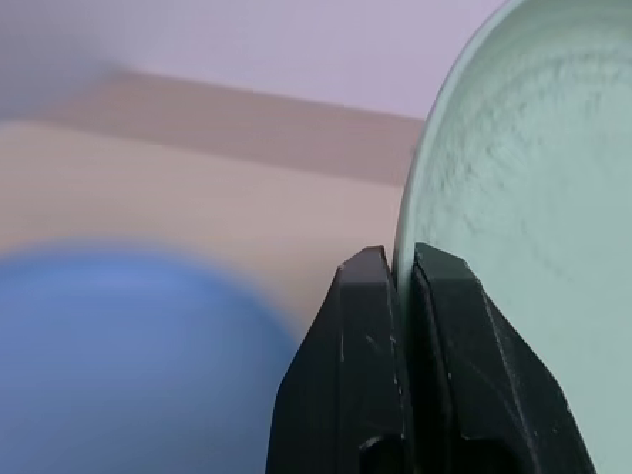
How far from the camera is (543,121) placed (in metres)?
0.134

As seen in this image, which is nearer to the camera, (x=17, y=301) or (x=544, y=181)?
(x=544, y=181)

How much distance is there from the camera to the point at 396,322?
7.4 centimetres

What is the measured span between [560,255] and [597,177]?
0.026m

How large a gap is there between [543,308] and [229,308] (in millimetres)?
211

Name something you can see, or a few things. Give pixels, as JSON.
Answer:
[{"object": "blue plate", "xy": [74, 397]}]

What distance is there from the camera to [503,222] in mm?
125

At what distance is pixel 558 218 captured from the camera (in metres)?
0.133

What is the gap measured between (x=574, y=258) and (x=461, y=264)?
62 millimetres

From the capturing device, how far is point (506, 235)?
0.411 ft

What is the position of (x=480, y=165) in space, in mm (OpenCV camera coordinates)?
(37, -16, 124)

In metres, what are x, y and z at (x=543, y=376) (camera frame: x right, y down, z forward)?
(0.027, 0.017, 0.066)

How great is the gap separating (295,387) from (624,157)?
0.397 feet

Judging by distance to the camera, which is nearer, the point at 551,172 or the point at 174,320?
the point at 551,172

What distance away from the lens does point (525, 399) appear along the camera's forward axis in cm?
6.4

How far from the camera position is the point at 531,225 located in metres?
0.129

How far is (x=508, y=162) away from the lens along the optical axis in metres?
0.128
